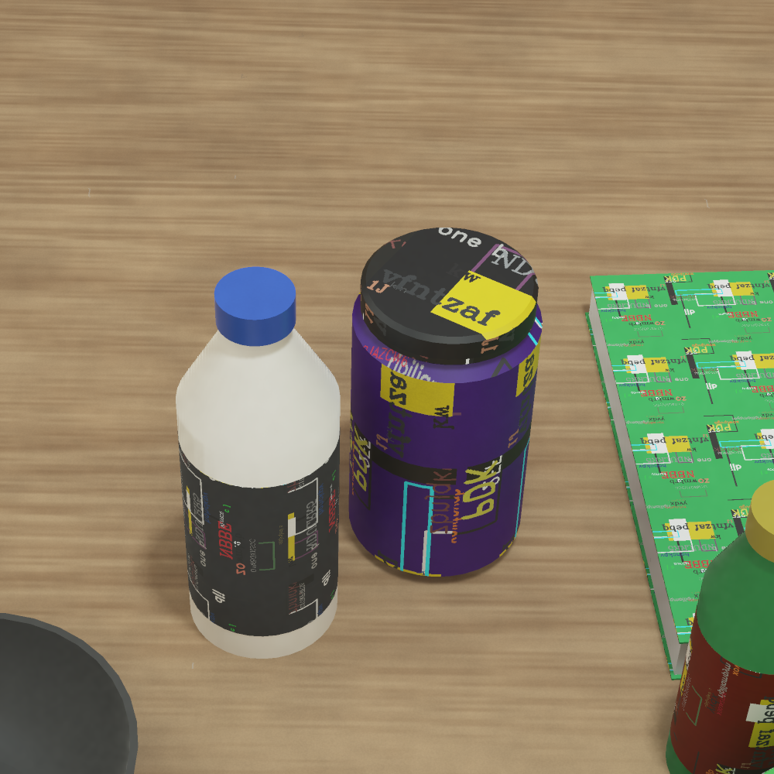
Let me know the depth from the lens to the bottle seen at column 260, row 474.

About 711 mm.

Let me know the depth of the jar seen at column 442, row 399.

About 741 mm.

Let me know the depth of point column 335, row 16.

About 1146 mm.

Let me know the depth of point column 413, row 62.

About 1112 mm.

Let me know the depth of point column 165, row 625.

About 799 mm.

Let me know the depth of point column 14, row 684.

About 750 mm.

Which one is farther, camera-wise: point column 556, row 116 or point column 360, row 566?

Point column 556, row 116.

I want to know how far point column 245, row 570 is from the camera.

About 749 mm.

